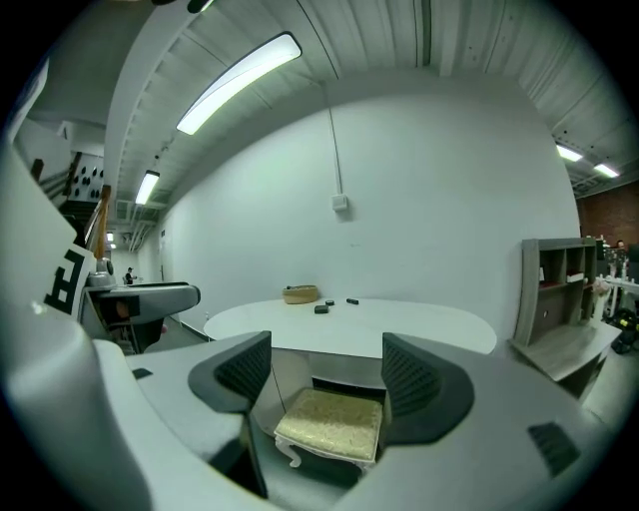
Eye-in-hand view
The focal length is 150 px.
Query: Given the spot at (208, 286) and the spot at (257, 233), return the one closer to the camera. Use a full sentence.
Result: When the spot at (208, 286) and the spot at (257, 233) are compared by distance to the camera, the closer is the spot at (257, 233).
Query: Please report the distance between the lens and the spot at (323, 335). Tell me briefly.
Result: The depth at the spot at (323, 335) is 47.6 cm.
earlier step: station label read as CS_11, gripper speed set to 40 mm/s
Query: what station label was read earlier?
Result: it was CS_11
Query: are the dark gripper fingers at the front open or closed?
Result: they're open, with a clear gap between them.
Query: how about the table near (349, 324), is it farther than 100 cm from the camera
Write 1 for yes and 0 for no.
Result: 0
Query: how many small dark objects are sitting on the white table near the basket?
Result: there are three small dark objects.
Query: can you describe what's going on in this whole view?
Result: it's a wide fisheye view of an indoor space with pale walls and long ceiling lights. a white rounded table with a tan basket and some dark little items stands against the wall, with a cushioned seat in front of it. there's a greyish shelf unit off to the right and more equipment further back on the left.
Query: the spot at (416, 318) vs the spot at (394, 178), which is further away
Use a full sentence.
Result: Between the spot at (416, 318) and the spot at (394, 178), the greater distance from the camera belongs to the spot at (394, 178).
